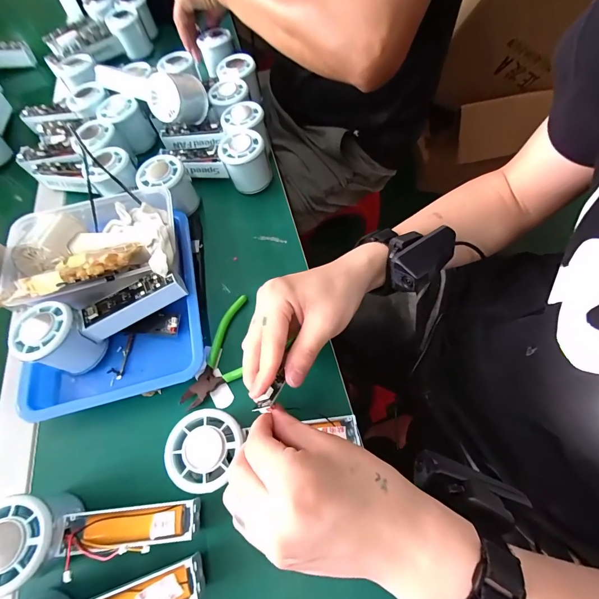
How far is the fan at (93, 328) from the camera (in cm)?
32.3
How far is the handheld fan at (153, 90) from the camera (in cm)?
44.2
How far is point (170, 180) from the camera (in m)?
0.373
